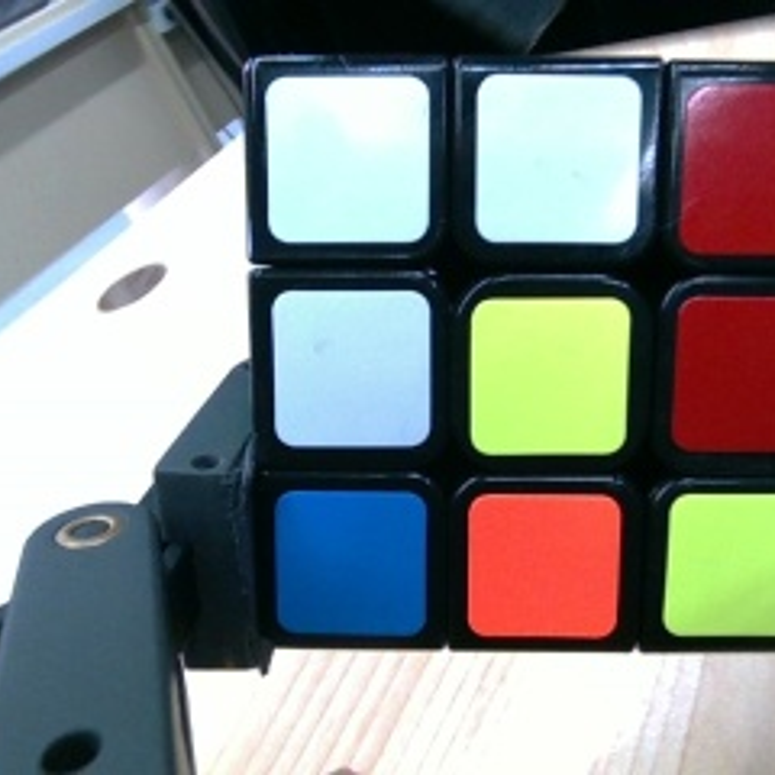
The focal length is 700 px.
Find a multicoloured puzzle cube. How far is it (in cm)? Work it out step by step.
Location: (553, 234)
Edges: (558, 59), (558, 647)
Size in the image = 647 − 59 = 588 px
Real size ≈ 6.1 cm
Distance = focal length × real size ÷ size in the image = 700 × 6.1 ÷ 588 = 7.3 cm
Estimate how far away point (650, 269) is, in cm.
7.2
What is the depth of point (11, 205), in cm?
147.5
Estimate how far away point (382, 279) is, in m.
0.071
